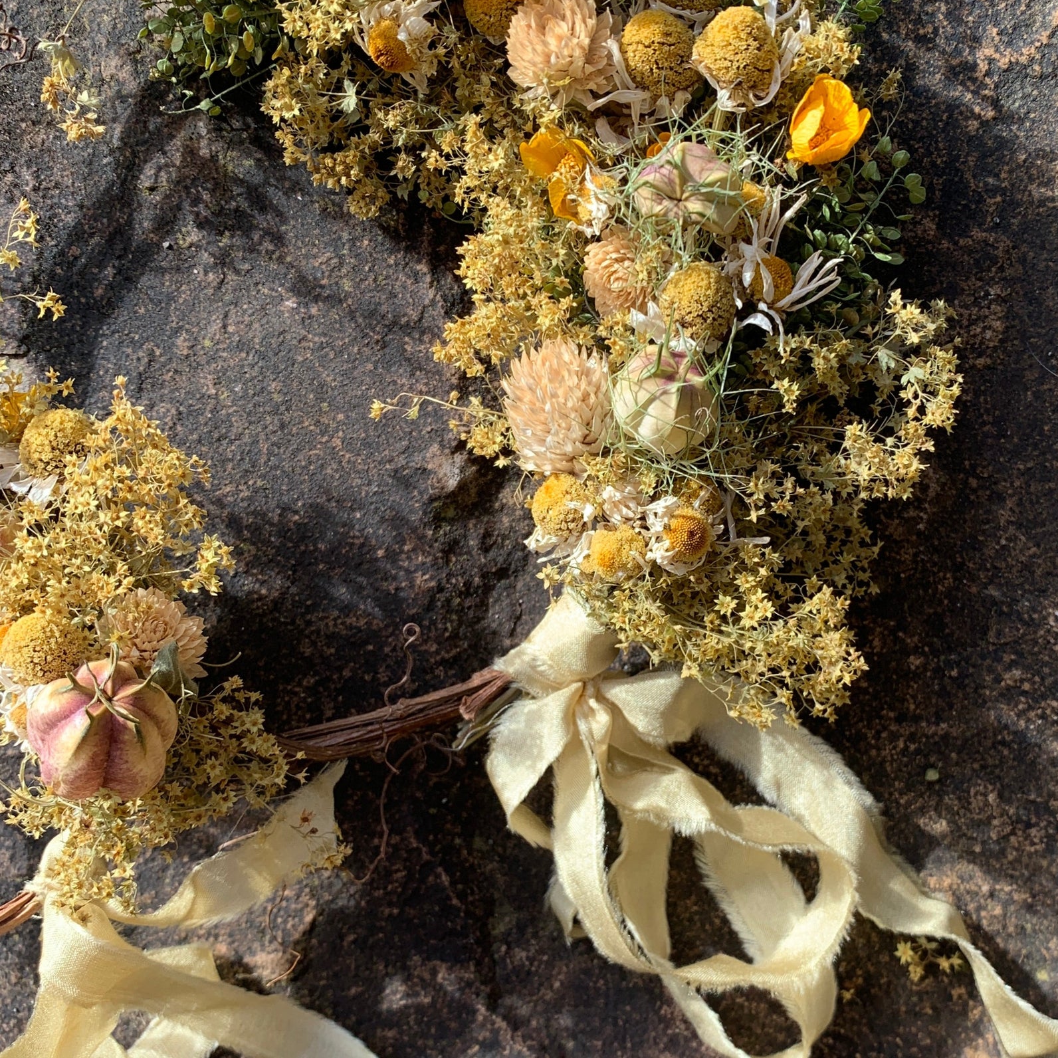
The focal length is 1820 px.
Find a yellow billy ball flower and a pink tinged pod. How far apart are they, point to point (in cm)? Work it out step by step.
Yellow billy ball flower: pixel (738, 52), depth ≈ 40.7 cm
Pink tinged pod: pixel (101, 731), depth ≈ 40.5 cm
Difference across the image ≈ 20.7 cm
Depth difference = 40.7 - 40.5 = 0.2 cm
Distance = √(difference across the image² + depth difference²) = √(20.7² + 0.2²) = 20.7 cm
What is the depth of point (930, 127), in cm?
45.9
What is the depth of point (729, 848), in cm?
45.7
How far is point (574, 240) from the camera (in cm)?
43.2
